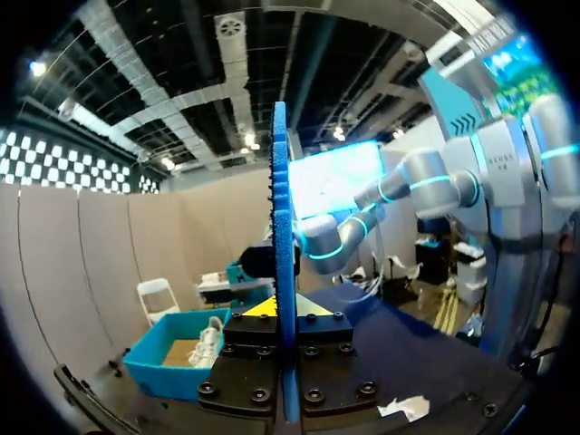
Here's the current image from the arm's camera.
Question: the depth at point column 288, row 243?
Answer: 7.4 cm

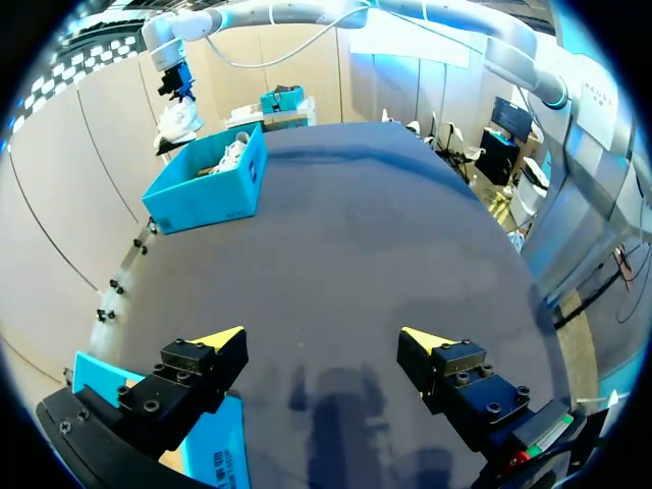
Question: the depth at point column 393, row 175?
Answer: 59.6 cm

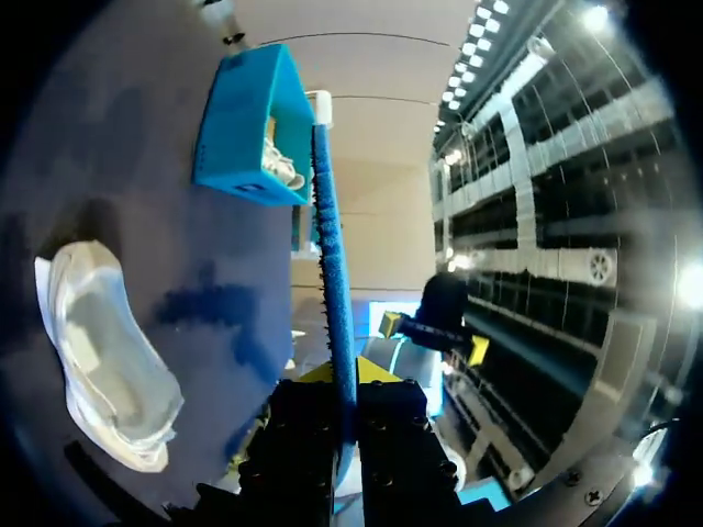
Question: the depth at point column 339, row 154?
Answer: 243.9 cm

